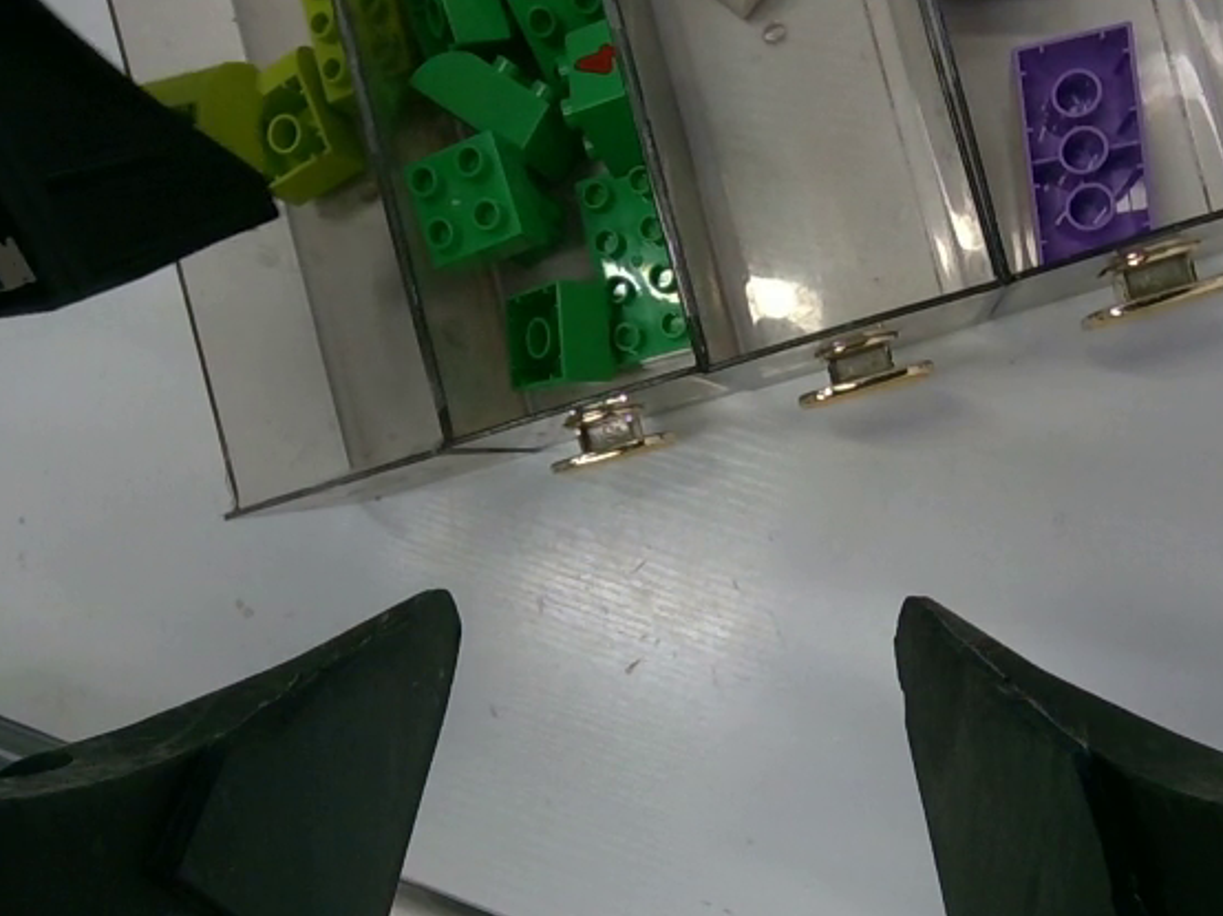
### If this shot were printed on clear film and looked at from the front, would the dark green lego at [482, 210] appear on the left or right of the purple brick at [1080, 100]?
left

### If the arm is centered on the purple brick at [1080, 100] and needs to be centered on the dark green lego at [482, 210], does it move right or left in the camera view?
left

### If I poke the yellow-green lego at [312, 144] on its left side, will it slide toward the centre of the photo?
yes

